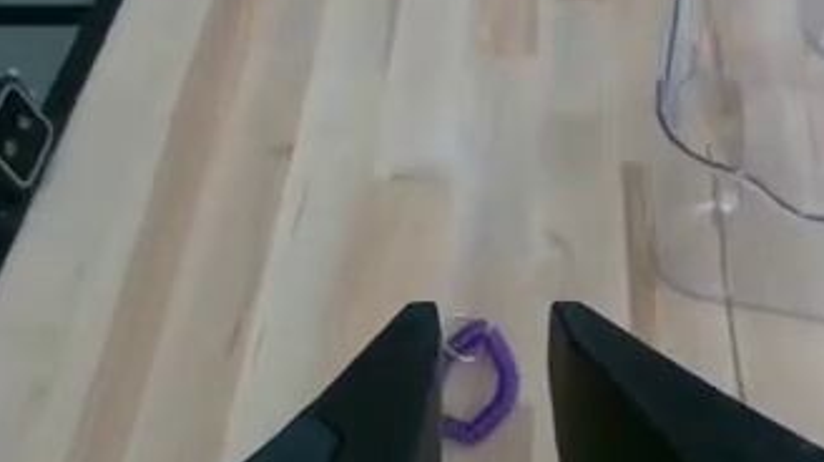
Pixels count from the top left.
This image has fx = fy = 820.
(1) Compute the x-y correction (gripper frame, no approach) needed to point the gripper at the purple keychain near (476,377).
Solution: right by 1 centimeter; down by 14 centimeters
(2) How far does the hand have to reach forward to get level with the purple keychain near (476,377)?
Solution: 22 centimeters
